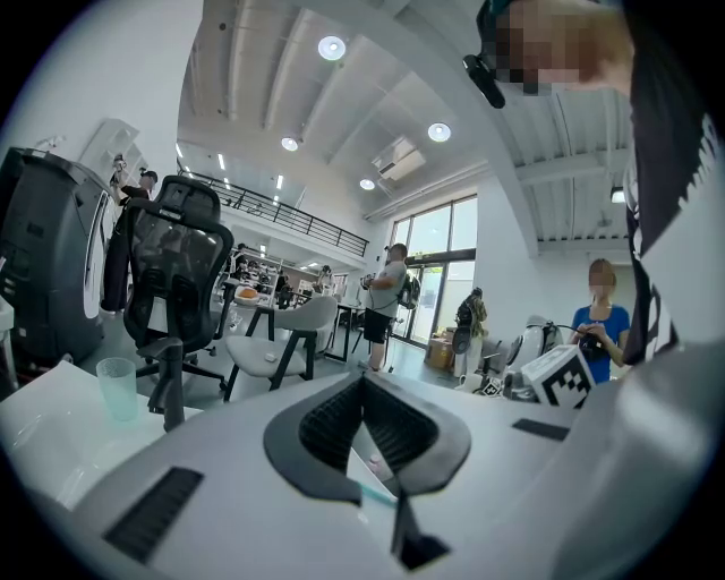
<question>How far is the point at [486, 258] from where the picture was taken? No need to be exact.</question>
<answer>314 cm</answer>
